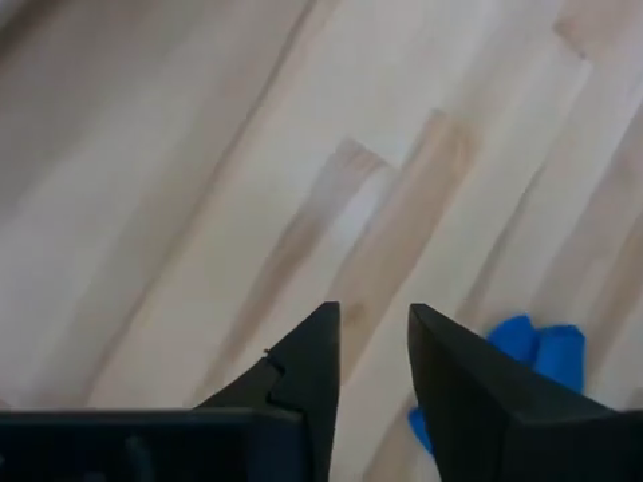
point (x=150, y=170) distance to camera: 10.4 inches
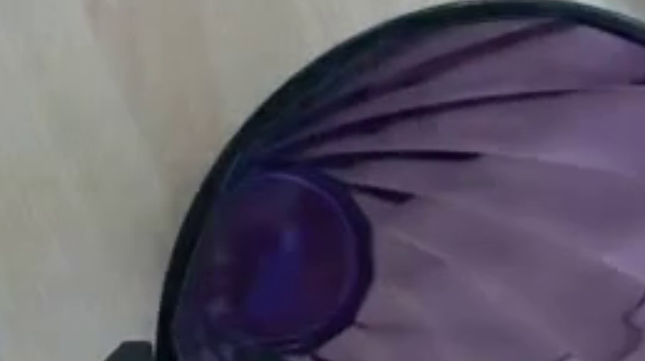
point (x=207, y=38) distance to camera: 10.4 inches
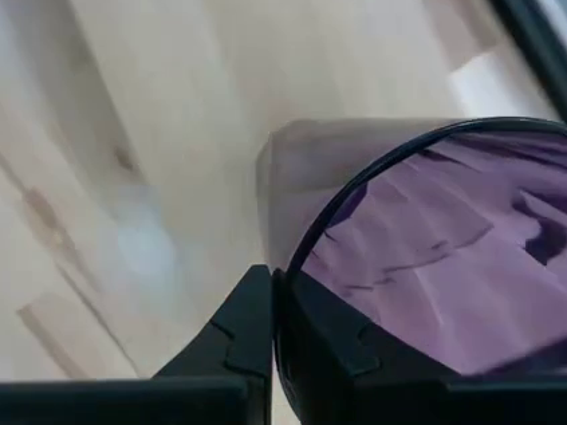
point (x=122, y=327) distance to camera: 12.3 inches
